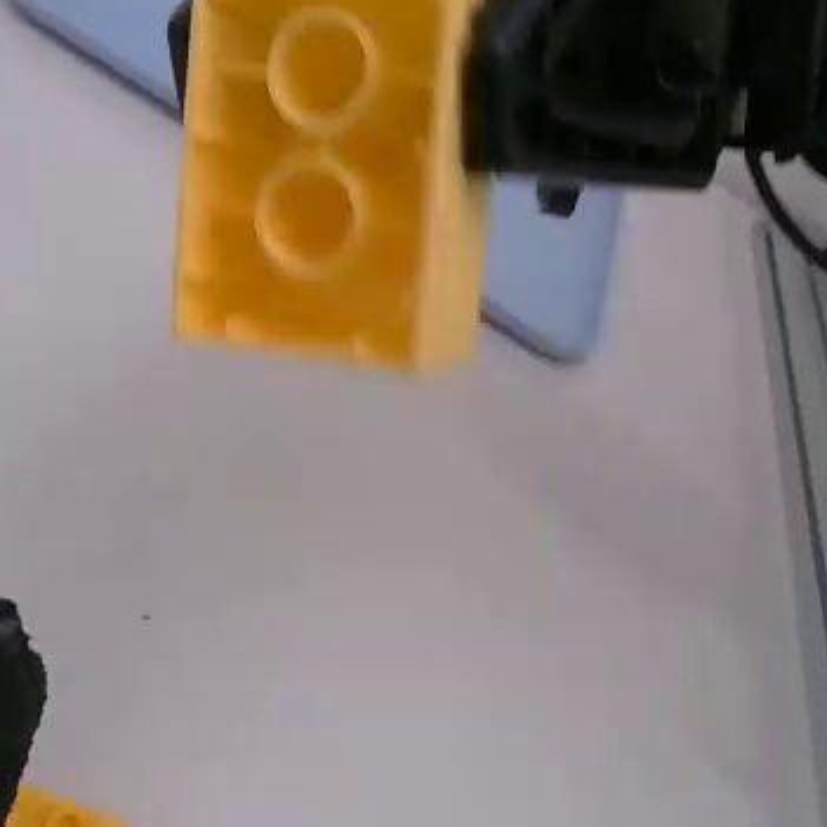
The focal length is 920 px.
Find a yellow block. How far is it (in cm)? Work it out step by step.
Pixel: (335, 217)
Endpoints: (184, 128), (459, 145)
Span in the image = sqrt((459 - 184)^2 + (145 - 128)^2) = 276 px
Actual span ≈ 3.1 cm
Distance from the camera = focal length * actual span / span in the image = 920 * 3.1 / 276 = 10.3 cm
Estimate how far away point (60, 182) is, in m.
0.406
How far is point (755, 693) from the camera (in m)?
0.421
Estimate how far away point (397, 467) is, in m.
0.397
